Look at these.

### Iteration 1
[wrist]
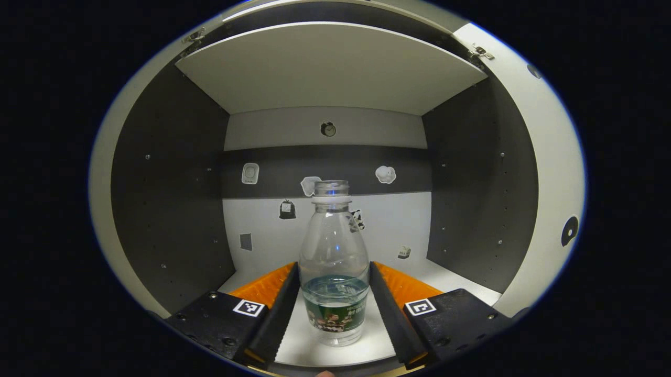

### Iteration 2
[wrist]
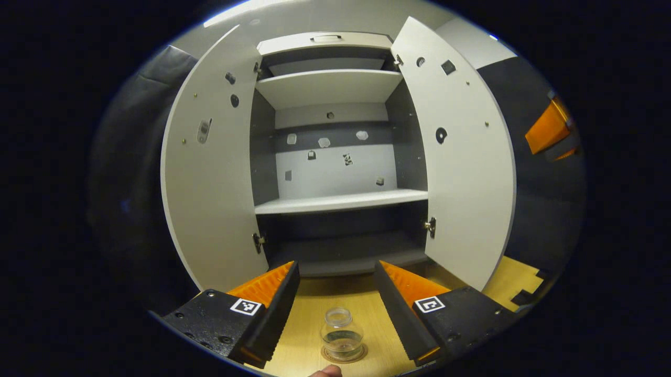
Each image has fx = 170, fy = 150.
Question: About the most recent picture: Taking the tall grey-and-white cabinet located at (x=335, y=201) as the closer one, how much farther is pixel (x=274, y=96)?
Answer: Roughly 11.2 centimetres.

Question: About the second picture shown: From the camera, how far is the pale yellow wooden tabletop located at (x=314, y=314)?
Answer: Depth: 35.2 centimetres.

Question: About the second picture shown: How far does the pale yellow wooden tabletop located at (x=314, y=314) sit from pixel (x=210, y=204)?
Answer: It comes to 42.2 centimetres.

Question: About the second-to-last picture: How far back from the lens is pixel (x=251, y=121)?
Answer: Roughly 31.4 centimetres from the viewpoint.

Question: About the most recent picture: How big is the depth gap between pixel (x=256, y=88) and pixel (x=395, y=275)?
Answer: 30.7 centimetres, approximately.

